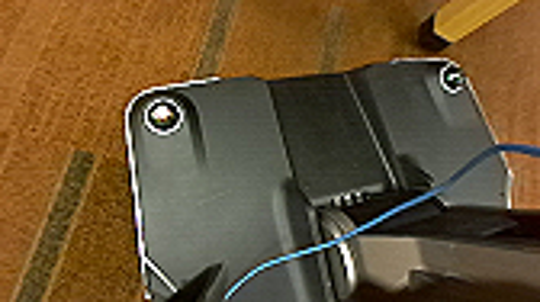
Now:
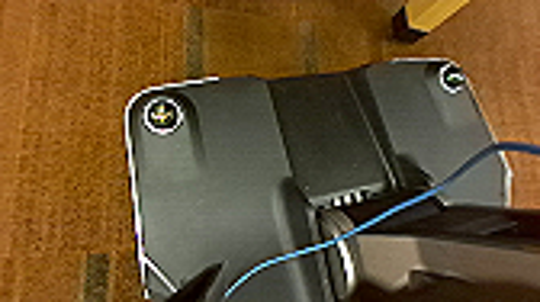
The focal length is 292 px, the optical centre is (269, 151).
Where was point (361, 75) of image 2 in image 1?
on the gripper
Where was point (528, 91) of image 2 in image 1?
out of view
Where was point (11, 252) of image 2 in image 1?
[17, 131]
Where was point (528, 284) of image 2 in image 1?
on the gripper
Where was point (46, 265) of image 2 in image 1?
[44, 153]
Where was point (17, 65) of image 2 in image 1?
out of view
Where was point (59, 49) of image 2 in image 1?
out of view
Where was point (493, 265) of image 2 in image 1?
on the gripper
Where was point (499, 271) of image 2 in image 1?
on the gripper
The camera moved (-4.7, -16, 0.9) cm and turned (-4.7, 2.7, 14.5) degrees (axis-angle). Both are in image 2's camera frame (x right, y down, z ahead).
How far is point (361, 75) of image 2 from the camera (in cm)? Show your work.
Same point in image 1: it moves with the camera, so can't triangulate
Depth by eye ≈ 54.9 cm
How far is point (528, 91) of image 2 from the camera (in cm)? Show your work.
Same point in image 1: out of view, so can't triangulate
Depth by eye ≈ 102.6 cm
